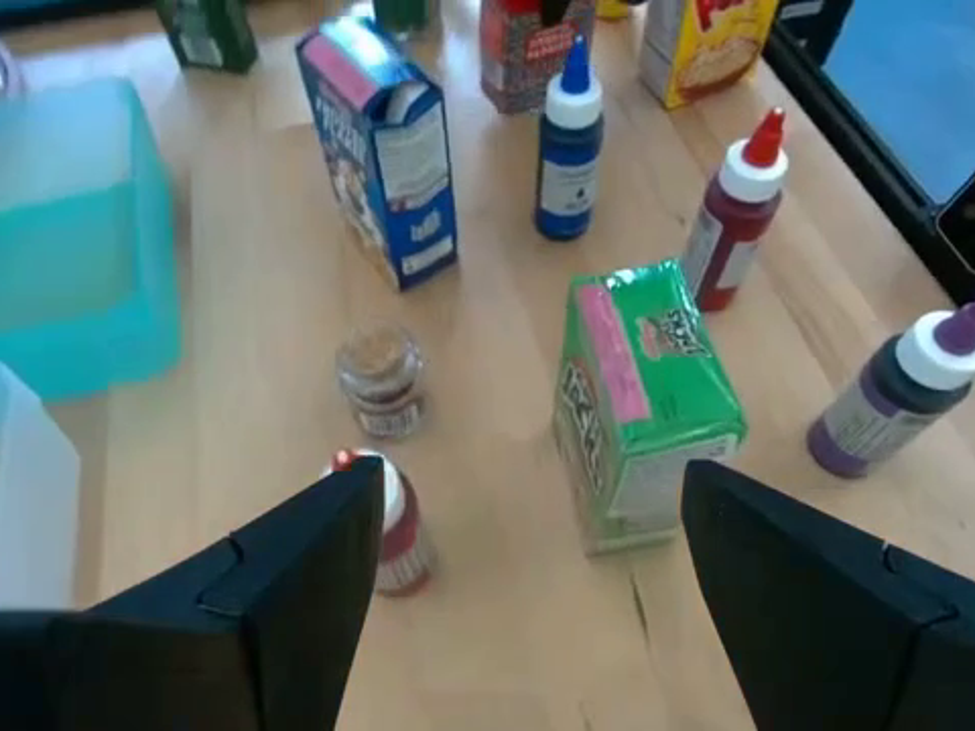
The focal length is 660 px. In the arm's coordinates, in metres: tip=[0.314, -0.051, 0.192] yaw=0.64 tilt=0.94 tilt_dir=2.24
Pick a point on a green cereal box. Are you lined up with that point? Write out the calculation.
Green cereal box: at (642, 403)
Spot straight below the gripper: (516, 684)
Gap right in the picture: about 0.040 m
Gap up in the picture: about 0.060 m
Picture right, in the arm's axes = (cos(yaw), sin(yaw)) = (cos(0.64), sin(0.64)) = (0.802, 0.597)
Picture up, in the arm's axes = (-sin(yaw), cos(yaw)) = (-0.597, 0.802)
Move = gap right * picture right + gap up * picture up = 0.040 * (0.802, 0.597) + 0.060 * (-0.597, 0.802) = (-0.004, 0.072) m
Goal = tip + move = (0.314, -0.051) + (-0.004, 0.072) = (0.310, 0.021) m
Distance to move = sqrt((-0.004)^2 + 0.072^2) = 0.072 m
Lined up (within 0.02 m)? 0.072 >= 0.02, so no
